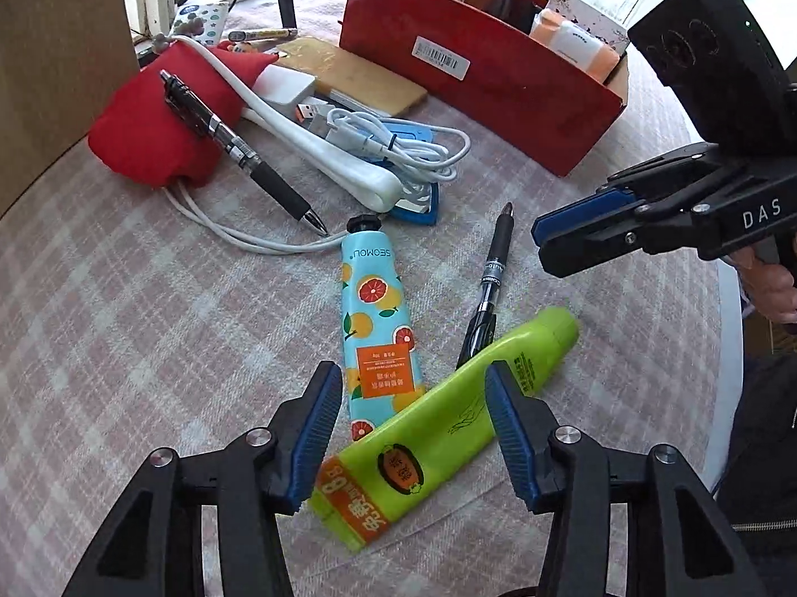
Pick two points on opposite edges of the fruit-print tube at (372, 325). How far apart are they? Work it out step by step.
Real size ≈ 3.1 cm
Endpoints: (342, 329), (410, 322)
Size in pixels = sqrt((410 - 342)^2 + (329 - 322)^2) = 68 px
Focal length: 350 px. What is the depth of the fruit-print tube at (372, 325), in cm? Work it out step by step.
Distance = focal length * real size / size in pixels = 350 * 3.1 / 68 = 16.0 cm
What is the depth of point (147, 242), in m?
0.149
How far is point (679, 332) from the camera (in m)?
0.229
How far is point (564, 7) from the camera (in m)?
0.318
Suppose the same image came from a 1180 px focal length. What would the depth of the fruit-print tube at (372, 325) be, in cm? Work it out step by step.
Distance = focal length * real size / size in pixels = 1180 * 3.1 / 68 = 53.8 cm
